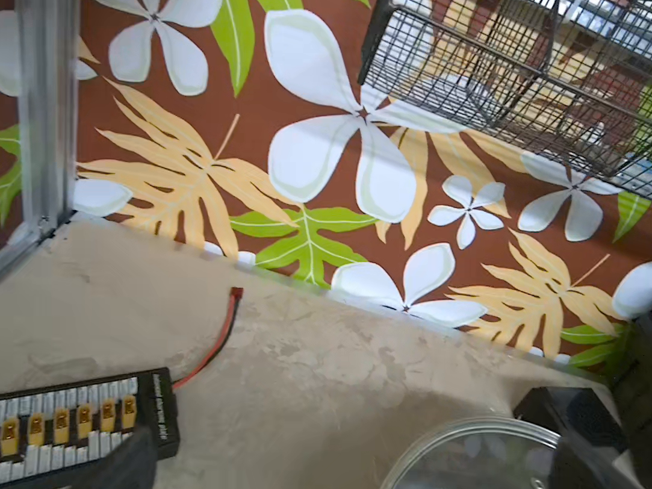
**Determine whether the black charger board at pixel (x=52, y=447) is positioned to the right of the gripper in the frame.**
No.

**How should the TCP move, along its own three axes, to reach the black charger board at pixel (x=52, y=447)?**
0.210 m left, then 0.165 m down, then 0.123 m forward.

